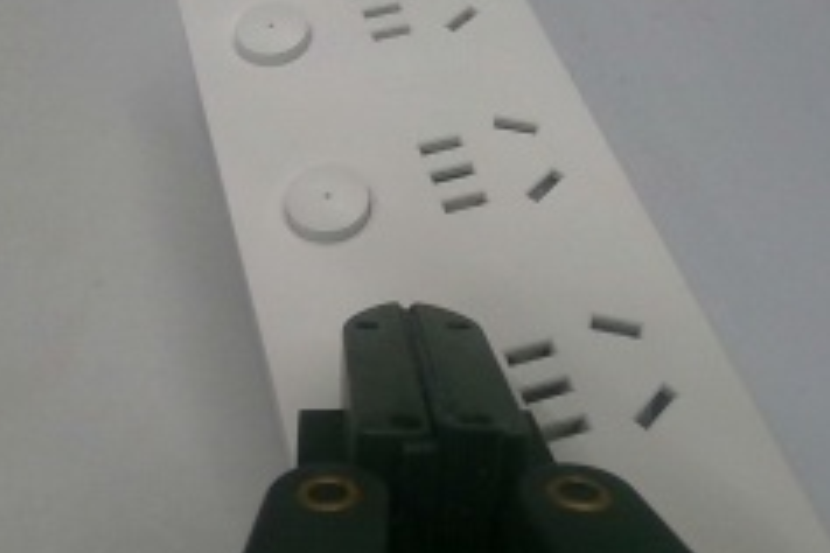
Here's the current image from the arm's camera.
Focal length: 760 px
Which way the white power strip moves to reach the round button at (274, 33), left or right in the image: left.
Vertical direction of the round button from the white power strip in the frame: up
